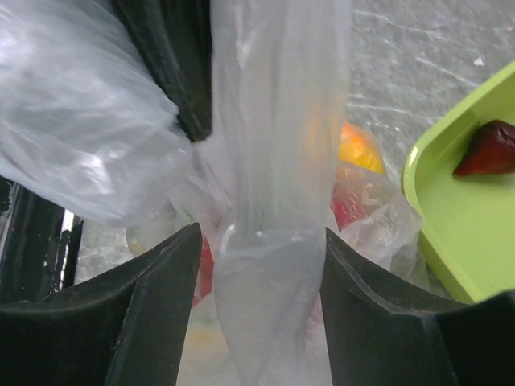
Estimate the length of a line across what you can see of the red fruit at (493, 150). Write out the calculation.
True span ~ 4.7 cm
Opposite edges: (491, 122), (495, 174)
Apparent span = sqrt((495 - 491)**2 + (174 - 122)**2) = 52 px
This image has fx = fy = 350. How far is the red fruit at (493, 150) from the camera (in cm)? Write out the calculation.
Distance = focal length * true span / apparent span = 350 * 4.7 / 52 = 31.6 cm
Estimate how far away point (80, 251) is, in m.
0.327
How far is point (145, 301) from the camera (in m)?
0.086
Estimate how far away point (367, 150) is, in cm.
29.0
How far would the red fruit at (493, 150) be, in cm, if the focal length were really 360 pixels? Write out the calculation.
Distance = focal length * true span / apparent span = 360 * 4.7 / 52 = 32.5 cm
